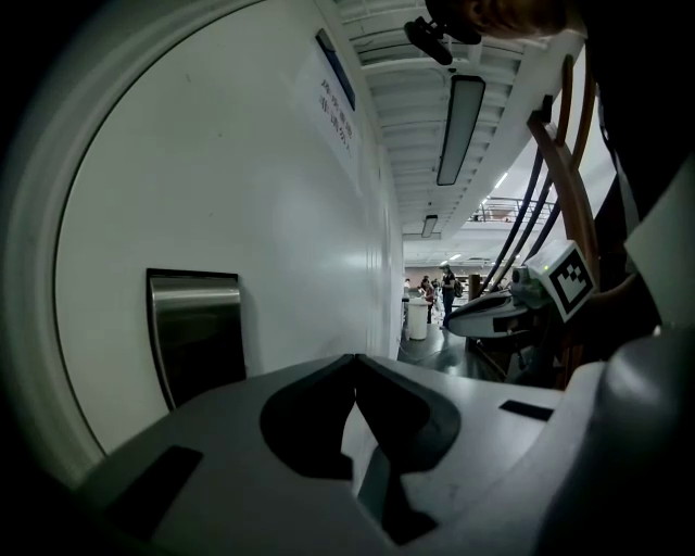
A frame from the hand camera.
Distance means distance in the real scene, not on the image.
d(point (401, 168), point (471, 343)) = 2.831 m
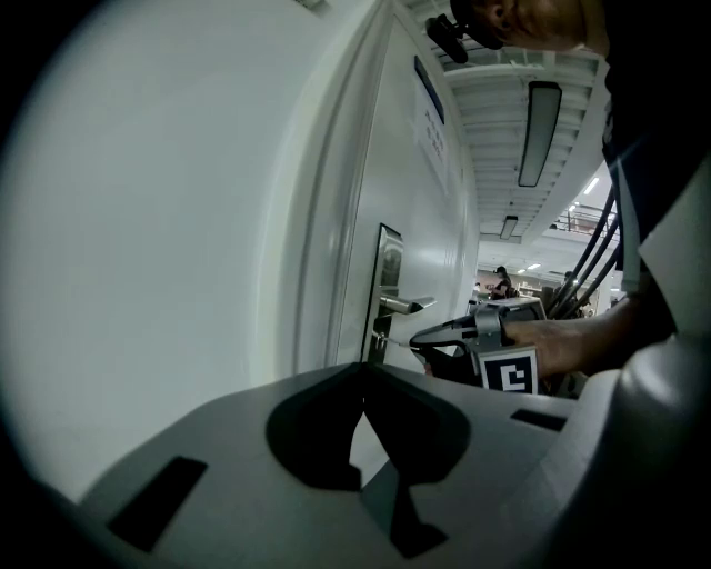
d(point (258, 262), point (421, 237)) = 0.389 m
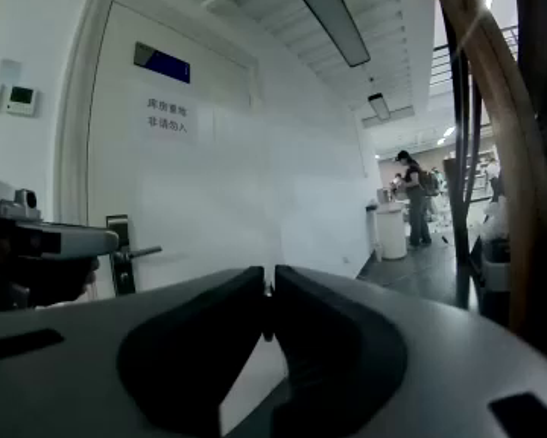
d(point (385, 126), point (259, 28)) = 3.707 m
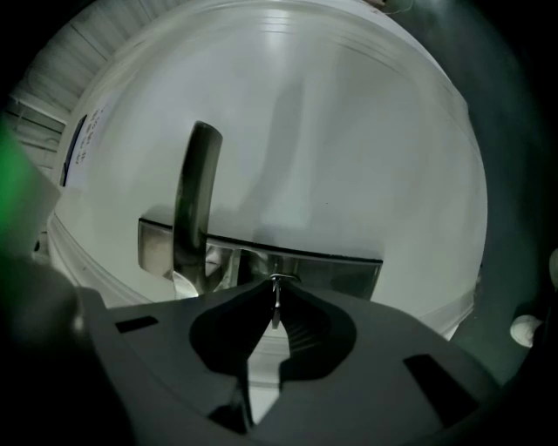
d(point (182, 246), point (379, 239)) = 0.200 m
